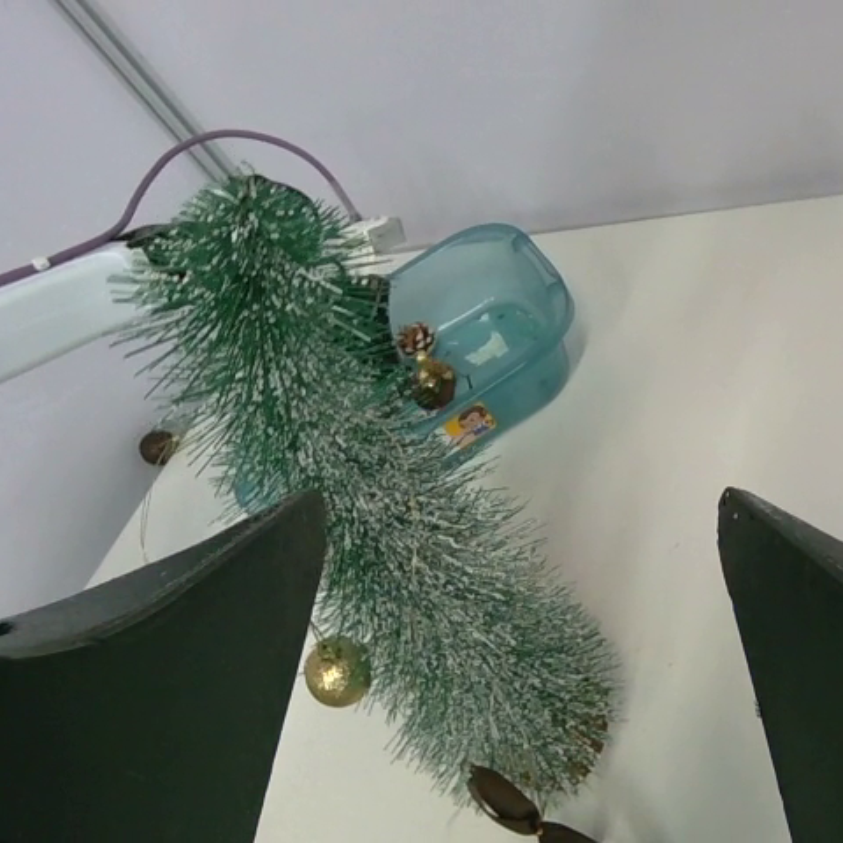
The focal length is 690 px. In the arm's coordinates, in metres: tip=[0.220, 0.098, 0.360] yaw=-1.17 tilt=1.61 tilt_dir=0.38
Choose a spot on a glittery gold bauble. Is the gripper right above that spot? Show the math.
Glittery gold bauble: at (338, 675)
Spot straight below the gripper: (779, 829)
Gap right in the picture ≈ -0.192 m
Gap up in the picture ≈ 0.061 m
Picture right, in the arm's axes = (cos(yaw), sin(yaw)) = (cos(-1.17), sin(-1.17)) = (0.390, -0.921)
Picture up, in the arm's axes = (-sin(yaw), cos(yaw)) = (0.921, 0.390)
Move = gap right · picture right + gap up · picture up = -0.192 · (0.390, -0.921) + 0.061 · (0.921, 0.390) = (-0.019, 0.201) m
Goal = tip + move = (0.220, 0.098) + (-0.019, 0.201) = (0.201, 0.299) m
Distance to move = √((-0.019)² + 0.201²) = 0.202 m
Lined up (within 0.02 m)? 0.202 ≥ 0.02, so no
